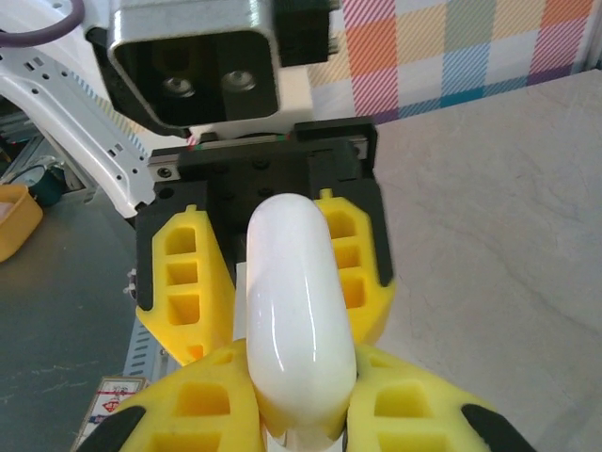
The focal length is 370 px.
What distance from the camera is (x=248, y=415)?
0.202 feet

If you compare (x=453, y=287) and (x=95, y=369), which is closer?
(x=453, y=287)

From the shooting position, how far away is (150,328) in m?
0.118

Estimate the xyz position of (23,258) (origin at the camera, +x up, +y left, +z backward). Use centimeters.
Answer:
(-5.6, 48.9, -65.4)

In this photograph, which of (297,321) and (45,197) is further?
(45,197)

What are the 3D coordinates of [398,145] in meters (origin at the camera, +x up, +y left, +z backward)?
(0.143, -0.177, -0.643)

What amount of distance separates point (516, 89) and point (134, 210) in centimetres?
69.2

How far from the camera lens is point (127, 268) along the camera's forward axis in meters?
0.579

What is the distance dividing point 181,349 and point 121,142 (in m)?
0.349

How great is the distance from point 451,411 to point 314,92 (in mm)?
707

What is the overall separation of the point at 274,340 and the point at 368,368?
2.4 centimetres

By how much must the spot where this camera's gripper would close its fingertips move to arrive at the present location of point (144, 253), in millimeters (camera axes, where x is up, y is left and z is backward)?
(26, 54, -34)

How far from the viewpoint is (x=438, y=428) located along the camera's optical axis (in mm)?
56

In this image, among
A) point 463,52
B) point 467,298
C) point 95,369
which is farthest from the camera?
point 463,52

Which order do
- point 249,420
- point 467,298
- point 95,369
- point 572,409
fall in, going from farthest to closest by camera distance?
point 95,369, point 467,298, point 572,409, point 249,420

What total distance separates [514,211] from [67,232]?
0.741m

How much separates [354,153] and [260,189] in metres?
0.041

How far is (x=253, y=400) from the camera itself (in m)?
0.067

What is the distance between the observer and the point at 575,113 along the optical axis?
1.972ft

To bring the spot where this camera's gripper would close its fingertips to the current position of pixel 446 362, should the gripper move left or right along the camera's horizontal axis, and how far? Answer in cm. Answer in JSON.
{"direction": "right", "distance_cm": 15.3}

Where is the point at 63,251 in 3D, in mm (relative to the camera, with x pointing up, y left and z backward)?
(-43, 408, -641)

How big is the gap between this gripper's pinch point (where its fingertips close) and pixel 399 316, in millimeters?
360

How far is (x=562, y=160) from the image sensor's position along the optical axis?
537mm

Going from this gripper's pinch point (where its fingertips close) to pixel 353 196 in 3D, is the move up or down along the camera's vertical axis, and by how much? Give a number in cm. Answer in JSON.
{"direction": "up", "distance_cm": 4.6}

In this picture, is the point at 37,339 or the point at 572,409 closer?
the point at 572,409

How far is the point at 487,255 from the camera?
1.495 ft

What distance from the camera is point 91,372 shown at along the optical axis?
1.522 ft
